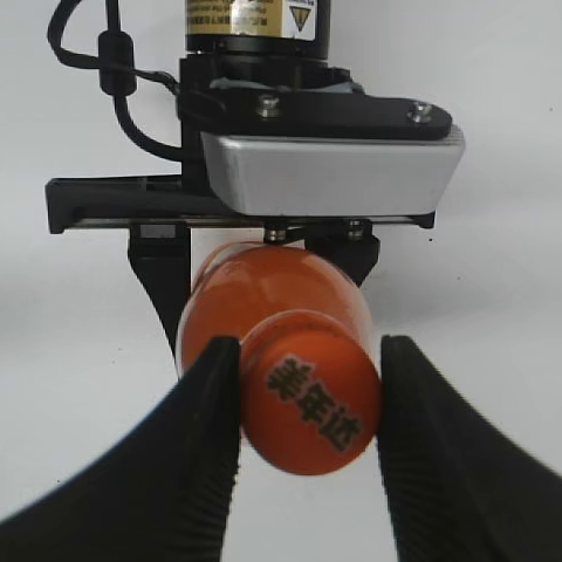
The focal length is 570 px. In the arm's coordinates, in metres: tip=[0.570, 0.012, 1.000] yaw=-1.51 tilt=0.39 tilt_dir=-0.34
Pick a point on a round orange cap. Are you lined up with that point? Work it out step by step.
Round orange cap: at (313, 402)
Spot straight below the gripper: (312, 381)
Error right in the picture ≈ -0.002 m
Error up in the picture ≈ -0.001 m
Picture right, in the arm's axes = (cos(yaw), sin(yaw)) = (cos(-1.51), sin(-1.51)) = (0.061, -0.998)
Picture up, in the arm's axes = (-sin(yaw), cos(yaw)) = (0.998, 0.061)
Move = error right * picture right + error up * picture up = -0.002 * (0.061, -0.998) + (-0.001) * (0.998, 0.061) = (-0.001, 0.002) m
Target = tip + move = (0.570, 0.012) + (-0.001, 0.002) = (0.569, 0.014) m
Distance to move = sqrt((-0.001)^2 + 0.002^2) = 0.002 m
Lined up (within 0.02 m)? 0.002 < 0.02, so yes
